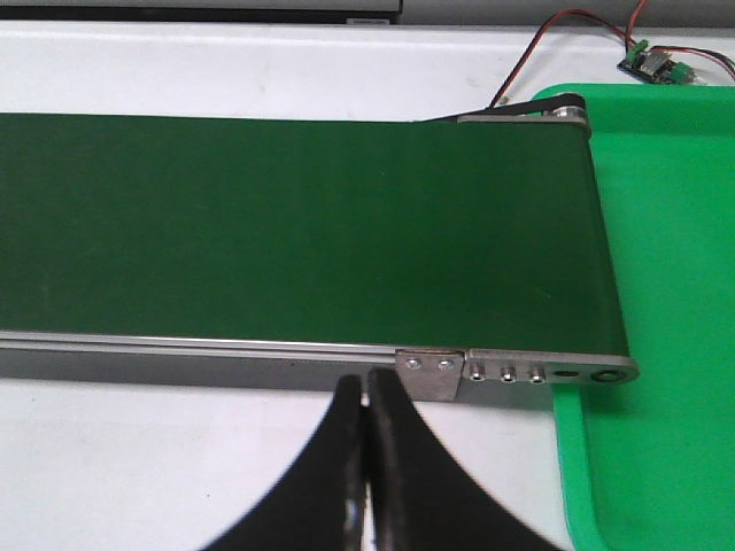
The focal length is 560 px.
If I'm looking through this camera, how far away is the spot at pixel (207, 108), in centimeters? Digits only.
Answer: 46.0
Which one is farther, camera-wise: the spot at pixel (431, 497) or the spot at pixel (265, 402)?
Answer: spot at pixel (265, 402)
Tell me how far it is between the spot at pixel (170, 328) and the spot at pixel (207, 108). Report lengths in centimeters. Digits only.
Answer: 23.9
